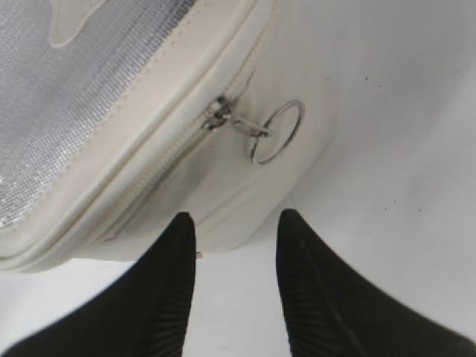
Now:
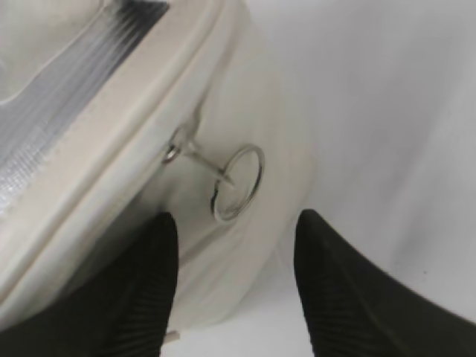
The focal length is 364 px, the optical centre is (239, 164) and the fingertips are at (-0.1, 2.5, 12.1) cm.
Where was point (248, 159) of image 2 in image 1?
[289, 113]
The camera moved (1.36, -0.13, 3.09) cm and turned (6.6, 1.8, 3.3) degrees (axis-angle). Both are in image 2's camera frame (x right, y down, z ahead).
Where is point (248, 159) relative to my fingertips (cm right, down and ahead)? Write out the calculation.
In image 1: (289, 113)
Lens distortion: small
Without the rotation = (289, 113) rotated by (-6.6, -1.8, -3.3) degrees = (275, 153)
Shift in x = 275 - 248 = 27 px
Pixels from centre = 275 - 239 = 36 px
Depth = (focal length * move right - pixels from centre * move ahead) / shift = (364 * 1.36 - 36 * 3.09) / 27 = (495.04 - 111.24) / 27 = 383.8 / 27 = 14.2 cm
Right of the camera = (x - centre x) * depth / focal length = (248 - 239) * 14.2 / 364 = 0.4 cm
Down from the camera = (y - centre y) * depth / focal length = (159 - 164) * 14.2 / 364 = -0.2 cm
Offset = (right, down, depth) - fingertips = (0.4, -0.2, 14.2) - (-0.1, 2.5, 12.1) = (0.5, -2.7, 2.1) cm
Would closing now pinch that exact spot? no
